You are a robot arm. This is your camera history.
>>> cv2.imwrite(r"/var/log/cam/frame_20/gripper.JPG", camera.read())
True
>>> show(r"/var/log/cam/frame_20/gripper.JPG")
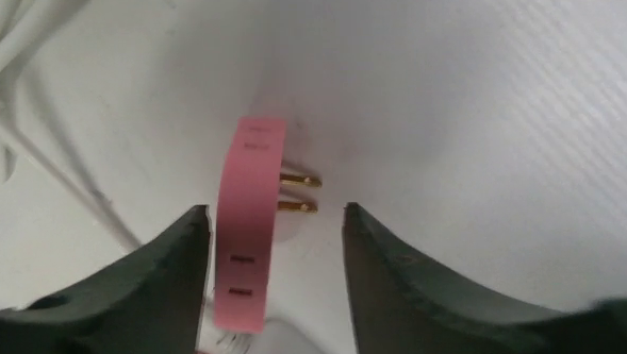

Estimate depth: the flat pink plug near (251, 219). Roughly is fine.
about 13cm
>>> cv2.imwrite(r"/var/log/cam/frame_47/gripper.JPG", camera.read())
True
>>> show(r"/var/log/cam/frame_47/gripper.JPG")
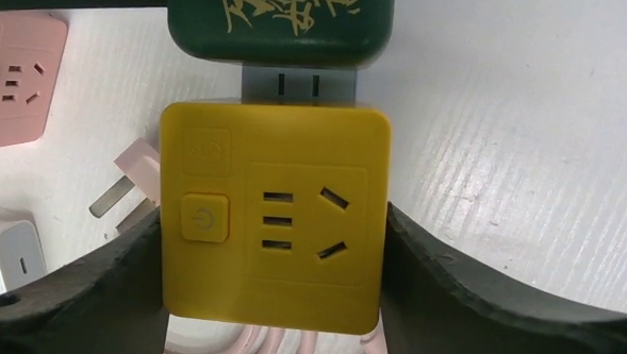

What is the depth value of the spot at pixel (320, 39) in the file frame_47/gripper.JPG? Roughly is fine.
about 10cm
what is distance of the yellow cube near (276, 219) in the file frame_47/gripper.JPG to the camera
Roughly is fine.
about 11cm
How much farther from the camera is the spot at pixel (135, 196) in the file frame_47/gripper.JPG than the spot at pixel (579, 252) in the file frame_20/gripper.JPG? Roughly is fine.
4cm
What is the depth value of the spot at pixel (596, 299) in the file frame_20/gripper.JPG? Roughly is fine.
about 19cm
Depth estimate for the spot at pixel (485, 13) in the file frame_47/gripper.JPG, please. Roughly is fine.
about 18cm
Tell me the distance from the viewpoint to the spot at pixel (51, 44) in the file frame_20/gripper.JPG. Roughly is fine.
about 18cm
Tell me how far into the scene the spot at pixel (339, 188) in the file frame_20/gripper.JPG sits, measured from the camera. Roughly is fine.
about 19cm
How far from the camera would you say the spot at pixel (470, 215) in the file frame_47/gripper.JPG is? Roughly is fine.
about 20cm
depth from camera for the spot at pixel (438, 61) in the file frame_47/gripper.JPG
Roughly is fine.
about 19cm
